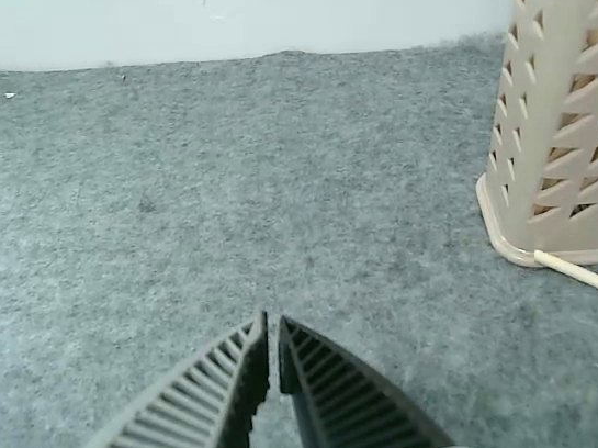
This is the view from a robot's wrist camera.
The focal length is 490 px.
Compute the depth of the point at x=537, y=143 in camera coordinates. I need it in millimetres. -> 201mm.
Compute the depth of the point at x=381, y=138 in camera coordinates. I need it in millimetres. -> 317mm.
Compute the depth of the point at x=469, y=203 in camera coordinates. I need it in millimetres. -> 265mm.
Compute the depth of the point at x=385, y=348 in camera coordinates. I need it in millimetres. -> 212mm.
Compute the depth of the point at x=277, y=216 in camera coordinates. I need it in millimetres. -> 280mm.
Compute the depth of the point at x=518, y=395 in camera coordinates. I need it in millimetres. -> 183mm.
